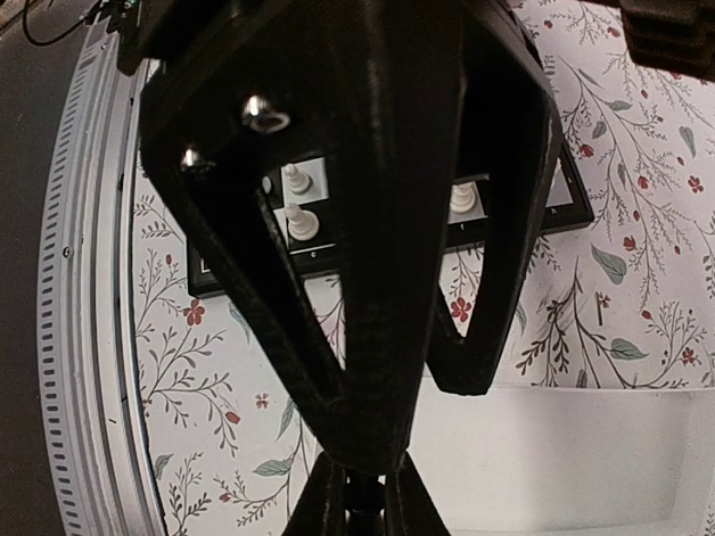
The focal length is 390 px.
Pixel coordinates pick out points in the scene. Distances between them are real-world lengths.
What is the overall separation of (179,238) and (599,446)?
0.34 m

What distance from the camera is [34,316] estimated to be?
283mm

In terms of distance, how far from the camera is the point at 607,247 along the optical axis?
0.23 meters

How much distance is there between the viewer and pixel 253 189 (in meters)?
0.07

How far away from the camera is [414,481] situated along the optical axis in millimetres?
72

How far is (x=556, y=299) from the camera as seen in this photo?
23.1cm

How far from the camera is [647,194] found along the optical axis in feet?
0.78

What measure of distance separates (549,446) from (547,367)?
2.06 inches

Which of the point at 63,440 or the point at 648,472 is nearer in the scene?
the point at 648,472

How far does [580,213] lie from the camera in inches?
8.94

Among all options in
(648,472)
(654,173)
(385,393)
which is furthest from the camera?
(654,173)

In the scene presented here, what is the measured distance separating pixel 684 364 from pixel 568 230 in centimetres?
13.7

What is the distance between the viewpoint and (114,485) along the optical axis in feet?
0.78

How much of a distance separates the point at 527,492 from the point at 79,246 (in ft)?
1.33

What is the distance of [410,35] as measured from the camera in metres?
0.04

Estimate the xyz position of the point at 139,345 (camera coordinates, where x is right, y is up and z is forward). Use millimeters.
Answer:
(-168, -60, 262)

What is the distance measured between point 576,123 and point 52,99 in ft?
1.90

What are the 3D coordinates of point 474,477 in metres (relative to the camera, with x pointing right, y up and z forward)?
(0.073, -0.131, 0.211)

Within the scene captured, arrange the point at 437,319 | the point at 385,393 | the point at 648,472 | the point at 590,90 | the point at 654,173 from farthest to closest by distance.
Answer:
the point at 590,90
the point at 654,173
the point at 648,472
the point at 437,319
the point at 385,393

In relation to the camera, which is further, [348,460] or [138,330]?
[138,330]

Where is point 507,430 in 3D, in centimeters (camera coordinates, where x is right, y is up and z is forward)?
(9.3, -10.1, 21.5)

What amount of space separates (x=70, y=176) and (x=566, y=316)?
455 millimetres

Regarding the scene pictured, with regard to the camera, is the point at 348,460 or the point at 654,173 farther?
the point at 654,173
